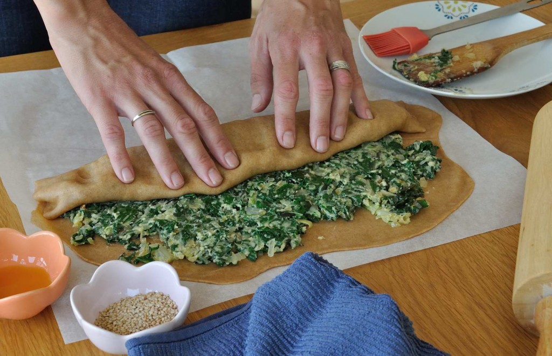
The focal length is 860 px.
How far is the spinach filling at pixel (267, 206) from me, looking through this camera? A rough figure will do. 63 centimeters.
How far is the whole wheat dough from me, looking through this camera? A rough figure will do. 65 centimeters.
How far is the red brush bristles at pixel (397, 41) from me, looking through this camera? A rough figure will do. 80 centimeters.
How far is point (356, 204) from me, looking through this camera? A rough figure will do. 64 centimeters.
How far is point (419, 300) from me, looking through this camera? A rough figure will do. 57 centimeters.
